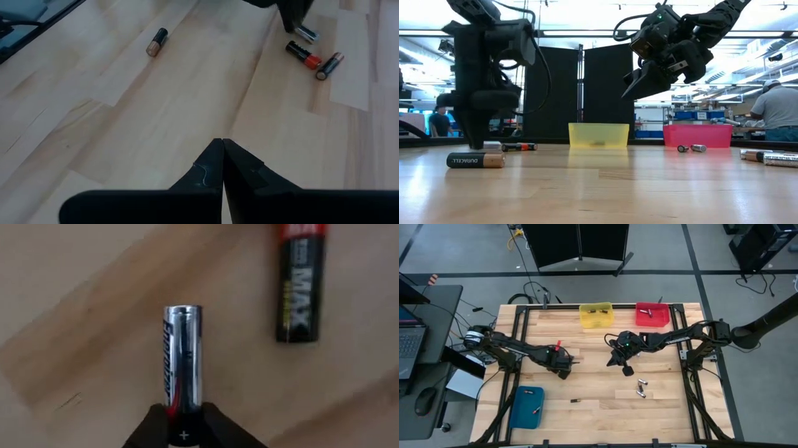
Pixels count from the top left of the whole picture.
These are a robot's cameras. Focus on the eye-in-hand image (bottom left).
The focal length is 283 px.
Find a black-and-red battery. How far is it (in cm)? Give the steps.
Location: (304, 275)
Edges: (279, 276), (322, 277)
Size in pixels = sqrt((322 - 279)^2 + (277 - 276)^2) = 43 px
Real size: about 1.4 cm
Distance = focal length * real size / size in pixels = 283 * 1.4 / 43 = 9.2 cm
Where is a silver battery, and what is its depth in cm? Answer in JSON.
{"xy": [183, 350], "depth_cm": 9.9}
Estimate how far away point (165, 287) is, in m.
0.110
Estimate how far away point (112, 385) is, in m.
0.118
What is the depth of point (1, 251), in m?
0.111
